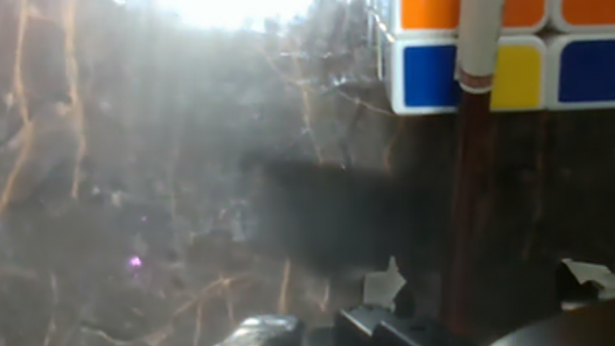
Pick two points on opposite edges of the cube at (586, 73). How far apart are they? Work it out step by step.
Actual span ≈ 1.7 cm
Edges: (586, 35), (586, 107)
Span in the image = 107 - 35 = 72 px
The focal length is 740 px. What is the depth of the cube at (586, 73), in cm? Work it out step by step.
Distance = focal length × actual span / span in the image = 740 × 1.7 / 72 = 17.5 cm
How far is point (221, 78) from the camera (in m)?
0.228
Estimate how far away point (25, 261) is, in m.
0.242
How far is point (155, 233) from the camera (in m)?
0.241
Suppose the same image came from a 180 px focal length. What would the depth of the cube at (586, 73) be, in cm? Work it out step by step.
Distance = focal length × actual span / span in the image = 180 × 1.7 / 72 = 4.2 cm
